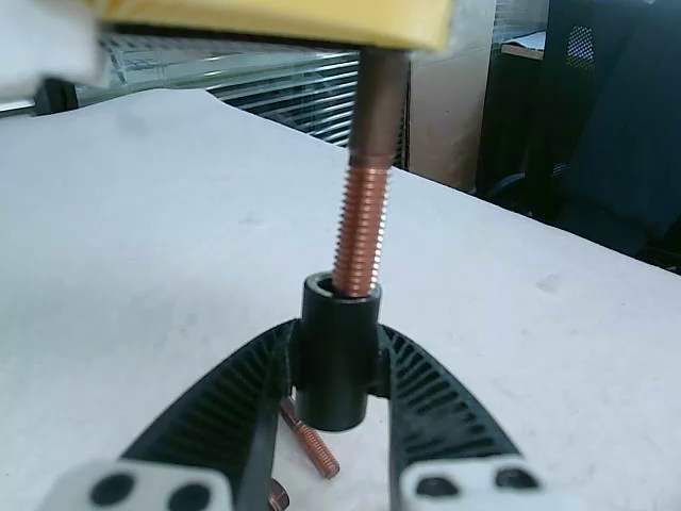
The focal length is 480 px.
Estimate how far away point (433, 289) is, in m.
0.362
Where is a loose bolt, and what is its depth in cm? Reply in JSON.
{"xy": [309, 442], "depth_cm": 23.4}
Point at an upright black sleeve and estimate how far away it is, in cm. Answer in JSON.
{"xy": [336, 362], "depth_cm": 12.0}
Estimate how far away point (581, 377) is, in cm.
29.6
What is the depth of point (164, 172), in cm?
51.0
